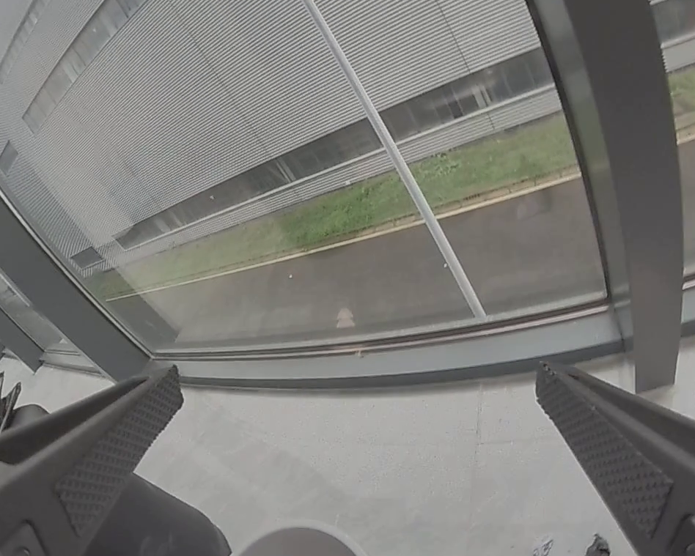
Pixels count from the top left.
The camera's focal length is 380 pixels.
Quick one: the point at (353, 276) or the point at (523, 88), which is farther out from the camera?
the point at (353, 276)
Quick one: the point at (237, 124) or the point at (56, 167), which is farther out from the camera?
the point at (56, 167)
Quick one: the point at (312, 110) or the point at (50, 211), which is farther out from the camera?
the point at (50, 211)
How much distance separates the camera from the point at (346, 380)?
roughly 817 millimeters
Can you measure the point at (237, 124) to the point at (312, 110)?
roughly 128 millimeters
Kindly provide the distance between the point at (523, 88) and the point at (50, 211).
roughly 1122 millimeters
